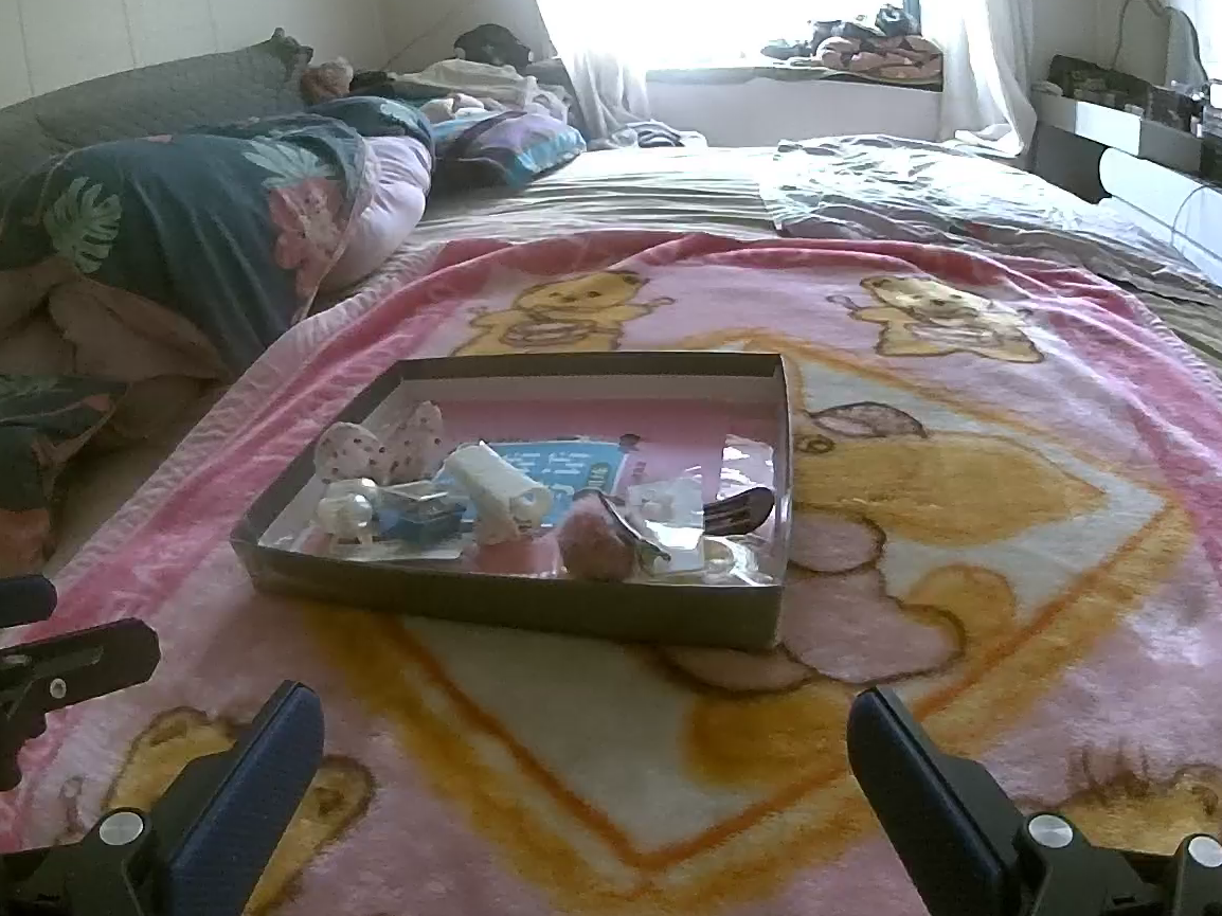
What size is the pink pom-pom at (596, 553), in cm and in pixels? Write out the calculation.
Actual span ≈ 3.6 cm
Endpoints: (566, 511), (615, 579)
Apparent span = sqrt((615 - 566)^2 + (579 - 511)^2) = 84 px
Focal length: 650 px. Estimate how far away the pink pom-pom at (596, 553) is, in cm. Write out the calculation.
Distance from the camera = focal length * actual span / apparent span = 650 * 3.6 / 84 = 27.9 cm
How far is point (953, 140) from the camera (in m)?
2.058
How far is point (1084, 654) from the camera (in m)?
0.238
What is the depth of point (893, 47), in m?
2.006
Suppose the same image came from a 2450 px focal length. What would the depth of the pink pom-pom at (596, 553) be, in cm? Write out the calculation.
Distance from the camera = focal length * actual span / apparent span = 2450 * 3.6 / 84 = 105.0 cm
